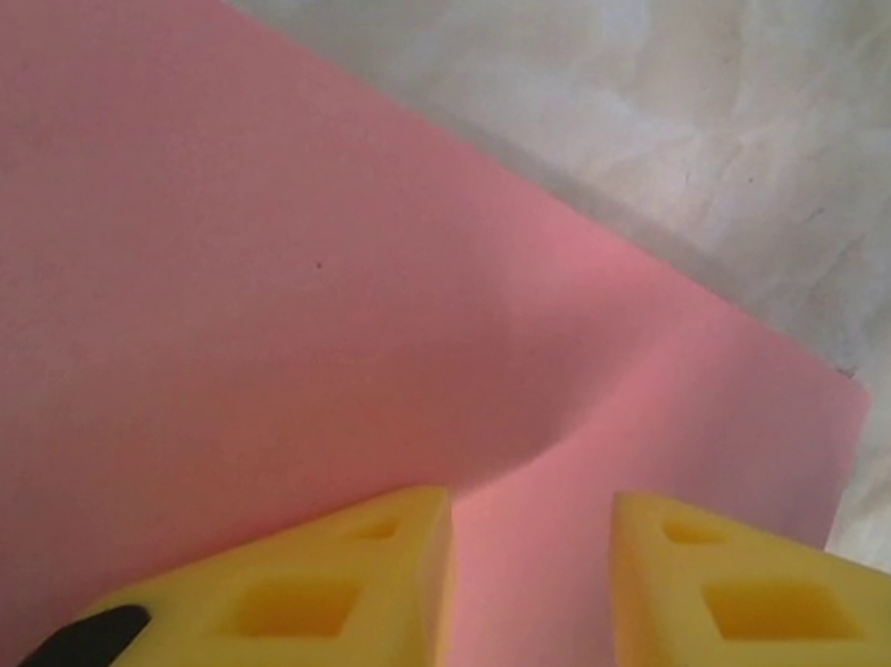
the pink sheet at (191, 267) sideways correction (centimeters) = left by 3.2
vertical error from the gripper axis to the pink sheet at (191, 267), wrist view (centimeters) = up by 3.6
